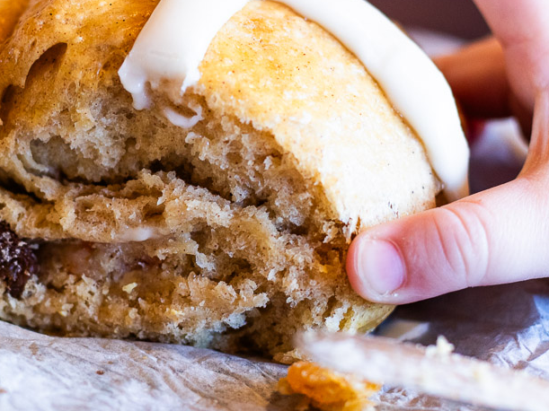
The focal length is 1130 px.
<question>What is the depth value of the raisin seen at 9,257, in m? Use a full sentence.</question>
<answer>In camera coordinates, the raisin seen at 9,257 has a depth of 0.192 m.</answer>
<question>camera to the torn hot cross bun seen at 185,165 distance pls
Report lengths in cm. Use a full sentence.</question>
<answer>The distance from the camera to the torn hot cross bun seen at 185,165 is 18.8 cm.</answer>
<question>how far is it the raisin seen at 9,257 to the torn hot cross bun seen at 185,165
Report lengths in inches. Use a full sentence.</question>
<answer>The distance separating the raisin seen at 9,257 and the torn hot cross bun seen at 185,165 is roughly 1.3 in.</answer>
